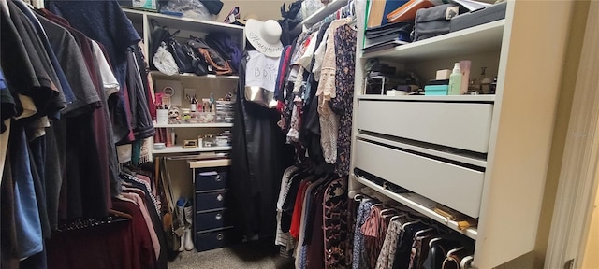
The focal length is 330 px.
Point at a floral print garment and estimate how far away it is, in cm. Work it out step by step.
Location: (344, 93)
Opposite edges: (343, 174), (346, 24)
Size in pixels = sqrt((346 - 343)**2 + (174 - 24)**2) = 150 px
Real size ~ 85.0 cm
Distance = focal length * real size / size in pixels = 330 * 85.0 / 150 = 187.0 cm
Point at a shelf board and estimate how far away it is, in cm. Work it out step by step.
Location: (448, 43)
Opposite edges: (362, 56), (503, 34)
Size in pixels = sqrt((503 - 362)**2 + (56 - 34)**2) = 143 px
Real size ~ 63.8 cm
Distance = focal length * real size / size in pixels = 330 * 63.8 / 143 = 147.2 cm
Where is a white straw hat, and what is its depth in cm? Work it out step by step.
Location: (265, 36)
Opposite edges: (247, 20), (280, 52)
Size in pixels = sqrt((280 - 247)**2 + (52 - 20)**2) = 46 px
Real size ~ 35.5 cm
Distance = focal length * real size / size in pixels = 330 * 35.5 / 46 = 254.7 cm
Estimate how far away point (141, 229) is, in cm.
198.1
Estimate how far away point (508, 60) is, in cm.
122.7
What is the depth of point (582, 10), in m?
1.389
